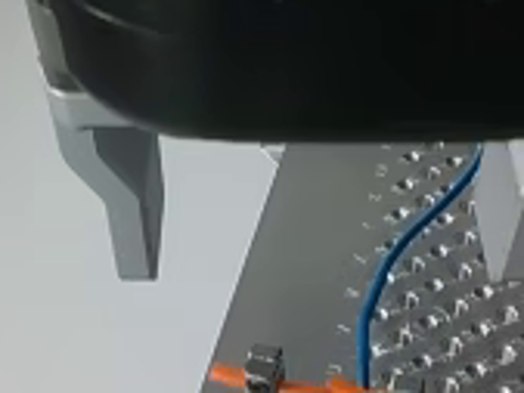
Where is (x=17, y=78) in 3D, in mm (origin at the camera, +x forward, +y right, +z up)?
(1734, -450, 217)

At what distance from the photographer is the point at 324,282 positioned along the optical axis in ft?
1.311

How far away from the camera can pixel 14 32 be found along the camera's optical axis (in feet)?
6.020

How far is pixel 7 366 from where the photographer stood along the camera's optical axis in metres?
1.267

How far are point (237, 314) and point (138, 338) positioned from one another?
0.931 meters

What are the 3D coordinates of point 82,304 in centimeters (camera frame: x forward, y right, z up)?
(134.3, -25.7, -15.5)

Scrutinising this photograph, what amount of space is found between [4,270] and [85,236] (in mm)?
129

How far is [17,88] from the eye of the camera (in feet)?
5.623

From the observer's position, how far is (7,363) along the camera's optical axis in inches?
50.13

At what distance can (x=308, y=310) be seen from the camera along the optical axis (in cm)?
39.0

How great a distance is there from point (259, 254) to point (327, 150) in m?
0.077

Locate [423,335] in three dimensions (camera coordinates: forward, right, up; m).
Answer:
(0.376, 0.064, -0.056)

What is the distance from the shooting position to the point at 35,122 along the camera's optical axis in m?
1.640

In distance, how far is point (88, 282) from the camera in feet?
4.499

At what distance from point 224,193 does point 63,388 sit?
1.357ft

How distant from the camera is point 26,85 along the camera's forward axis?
171.7 centimetres

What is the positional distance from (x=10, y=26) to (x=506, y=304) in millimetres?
1627

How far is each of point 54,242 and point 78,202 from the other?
0.293 ft
